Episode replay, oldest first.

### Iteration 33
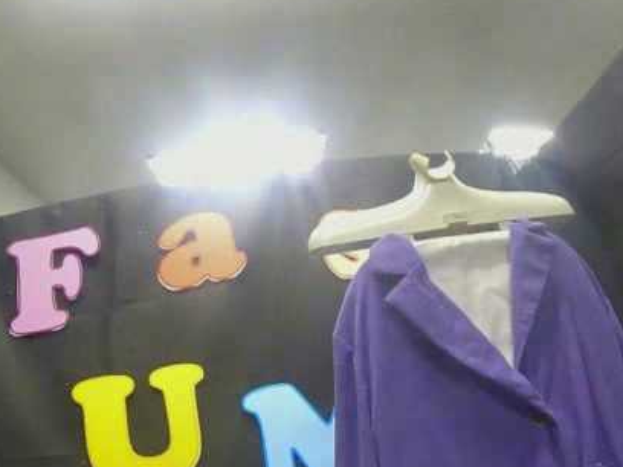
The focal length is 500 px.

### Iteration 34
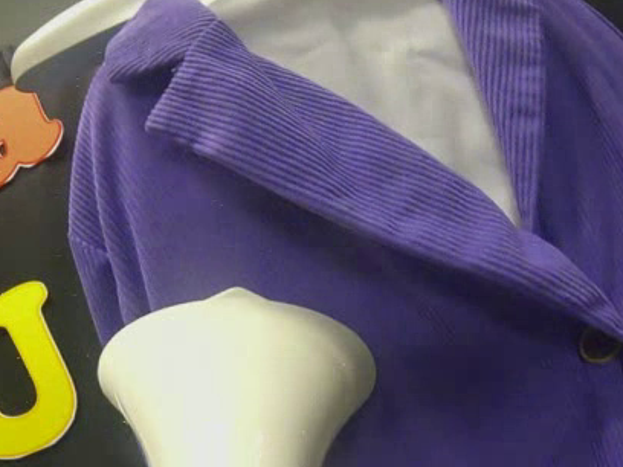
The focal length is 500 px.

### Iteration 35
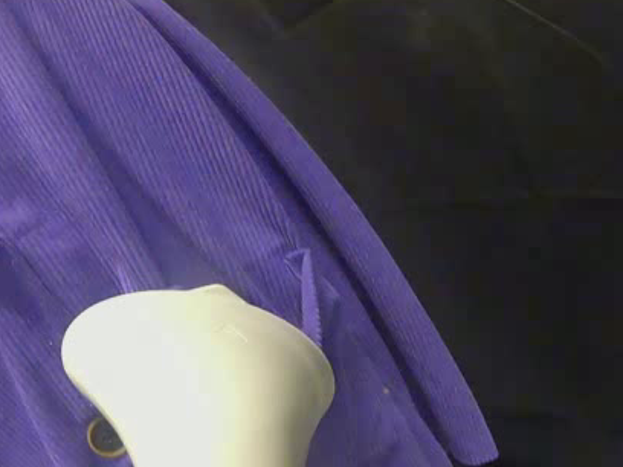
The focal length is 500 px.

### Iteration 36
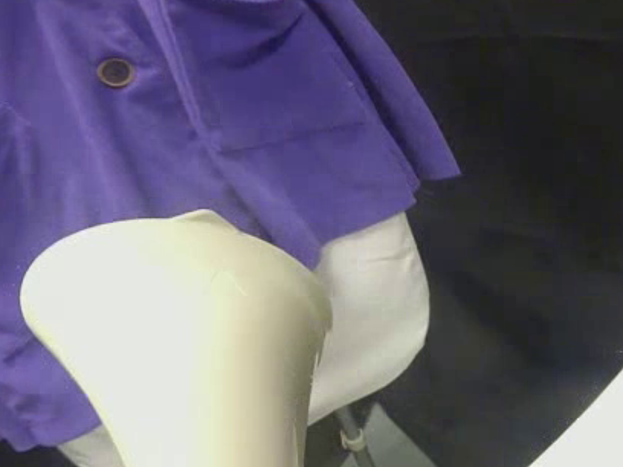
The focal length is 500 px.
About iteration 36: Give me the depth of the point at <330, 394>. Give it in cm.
34.6cm
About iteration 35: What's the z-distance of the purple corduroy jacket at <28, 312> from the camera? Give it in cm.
18.3cm
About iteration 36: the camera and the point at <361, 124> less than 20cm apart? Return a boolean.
False
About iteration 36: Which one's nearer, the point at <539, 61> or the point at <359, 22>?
The point at <359, 22>
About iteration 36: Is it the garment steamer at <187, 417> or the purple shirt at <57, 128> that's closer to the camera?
The garment steamer
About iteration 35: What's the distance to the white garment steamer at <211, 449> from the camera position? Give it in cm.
11.1cm
